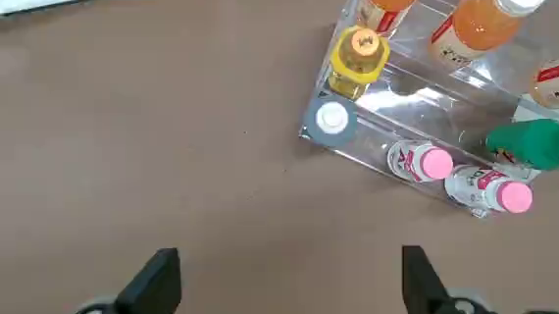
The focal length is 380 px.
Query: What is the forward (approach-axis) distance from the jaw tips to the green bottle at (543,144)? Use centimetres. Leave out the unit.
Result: 29.8
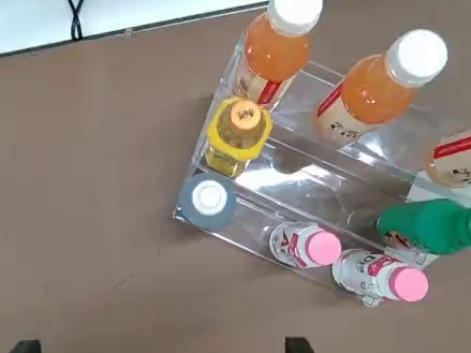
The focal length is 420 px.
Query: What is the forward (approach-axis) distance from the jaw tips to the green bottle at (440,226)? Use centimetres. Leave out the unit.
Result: 29.8
